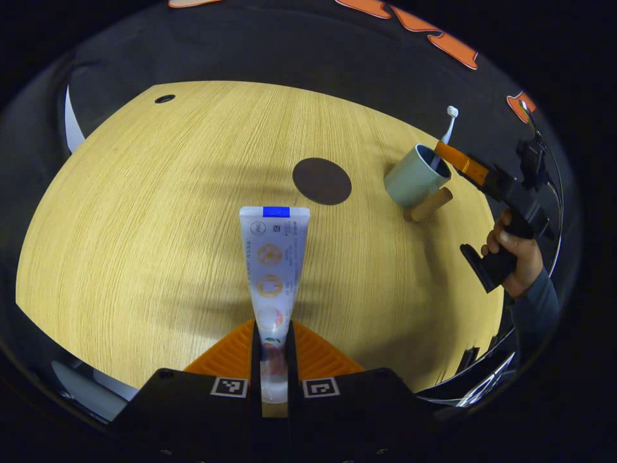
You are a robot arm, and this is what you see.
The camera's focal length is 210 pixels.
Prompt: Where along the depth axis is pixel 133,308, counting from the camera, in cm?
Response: 15.5 cm

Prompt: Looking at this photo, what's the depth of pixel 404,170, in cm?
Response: 30.6 cm

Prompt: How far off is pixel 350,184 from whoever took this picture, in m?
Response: 0.328 m

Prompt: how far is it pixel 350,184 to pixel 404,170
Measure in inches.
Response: 3.9 in

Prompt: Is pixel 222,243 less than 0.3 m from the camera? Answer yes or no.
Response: Yes

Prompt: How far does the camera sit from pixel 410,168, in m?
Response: 0.294 m

